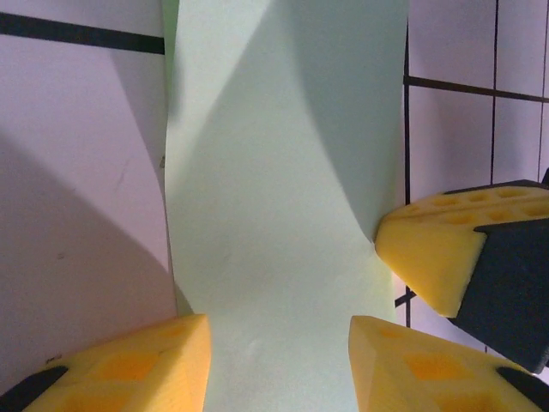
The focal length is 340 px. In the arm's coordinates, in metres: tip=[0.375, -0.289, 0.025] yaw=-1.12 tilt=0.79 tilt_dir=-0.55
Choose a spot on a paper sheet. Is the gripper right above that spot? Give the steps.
Paper sheet: pixel (285, 122)
Where the gripper would land: (248, 316)
Error right in the picture ~ 0.014 m
Error up in the picture ~ 0.060 m
Picture right, in the arm's axes = (cos(yaw), sin(yaw)) = (cos(-1.12), sin(-1.12)) = (0.436, -0.900)
Picture up, in the arm's axes = (-sin(yaw), cos(yaw)) = (0.900, 0.436)
Move = error right * picture right + error up * picture up = 0.014 * (0.436, -0.900) + 0.060 * (0.900, 0.436) = (0.060, 0.014) m
New position = tip + move = (0.375, -0.289) + (0.060, 0.014) = (0.435, -0.275) m
Length of the move = sqrt(0.060**2 + 0.014**2) = 0.062 m
Lined up (within 0.02 m)? 0.062 >= 0.02, so no
